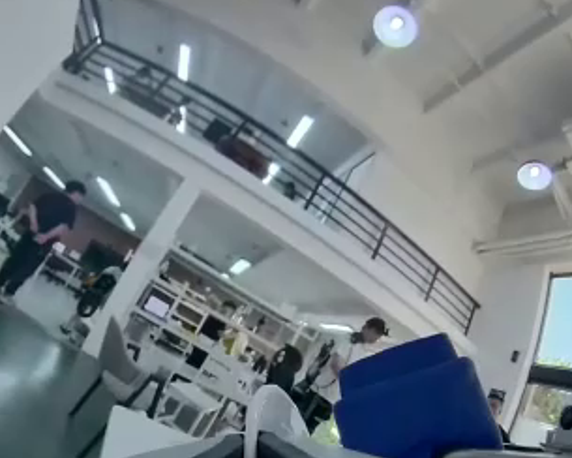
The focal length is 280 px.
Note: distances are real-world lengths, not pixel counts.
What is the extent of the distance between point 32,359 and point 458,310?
20.049 ft

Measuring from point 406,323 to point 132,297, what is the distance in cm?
377.5

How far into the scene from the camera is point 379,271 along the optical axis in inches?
154.05

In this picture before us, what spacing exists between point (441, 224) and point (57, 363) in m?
6.07

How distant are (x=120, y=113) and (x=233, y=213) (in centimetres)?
189.4

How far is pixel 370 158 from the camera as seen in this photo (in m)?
5.11

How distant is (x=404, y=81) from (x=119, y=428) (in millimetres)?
6215

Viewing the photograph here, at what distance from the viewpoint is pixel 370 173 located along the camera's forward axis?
4803 millimetres

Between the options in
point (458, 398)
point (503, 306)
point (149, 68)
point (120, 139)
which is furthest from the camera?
point (503, 306)

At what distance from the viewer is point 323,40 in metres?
4.82

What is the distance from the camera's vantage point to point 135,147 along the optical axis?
10.473ft

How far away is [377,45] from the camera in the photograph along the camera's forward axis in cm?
473.4

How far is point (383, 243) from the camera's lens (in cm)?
446.2

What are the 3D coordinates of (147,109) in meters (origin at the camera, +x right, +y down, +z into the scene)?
(-1.939, -1.814, 3.824)

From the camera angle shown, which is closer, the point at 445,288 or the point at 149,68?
the point at 149,68

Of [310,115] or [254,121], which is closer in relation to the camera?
[254,121]

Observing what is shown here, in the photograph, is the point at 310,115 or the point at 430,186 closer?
the point at 430,186

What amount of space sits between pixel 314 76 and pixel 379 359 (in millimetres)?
5246

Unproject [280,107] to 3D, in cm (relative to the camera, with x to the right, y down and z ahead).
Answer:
(-8.1, -264.5, 621.4)

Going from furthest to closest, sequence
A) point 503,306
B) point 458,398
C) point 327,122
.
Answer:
point 327,122, point 503,306, point 458,398

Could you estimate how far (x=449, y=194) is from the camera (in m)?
5.29

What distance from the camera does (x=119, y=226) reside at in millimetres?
6509

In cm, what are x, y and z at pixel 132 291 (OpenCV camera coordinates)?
(-163.5, 62.7, 269.3)
